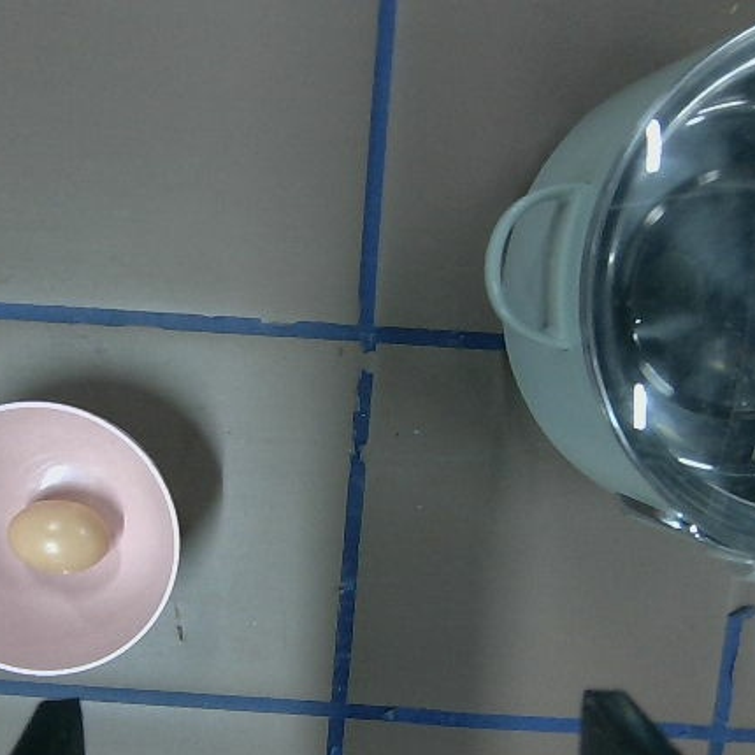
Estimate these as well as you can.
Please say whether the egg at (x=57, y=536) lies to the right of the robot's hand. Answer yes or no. No.
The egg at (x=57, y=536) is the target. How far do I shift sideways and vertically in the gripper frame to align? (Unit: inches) Left by 5.2 in, then down by 1.6 in.
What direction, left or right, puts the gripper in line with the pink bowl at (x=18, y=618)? Left.
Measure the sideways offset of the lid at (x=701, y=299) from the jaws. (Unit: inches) Right by 8.6 in.
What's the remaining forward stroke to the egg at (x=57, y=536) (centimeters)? ~29.8 cm.
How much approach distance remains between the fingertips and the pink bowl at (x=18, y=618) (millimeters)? ~302 mm.
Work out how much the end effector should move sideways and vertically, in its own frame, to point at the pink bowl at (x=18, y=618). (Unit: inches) Left by 6.2 in, then down by 3.5 in.
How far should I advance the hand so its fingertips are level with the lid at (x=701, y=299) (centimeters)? ~28.6 cm.
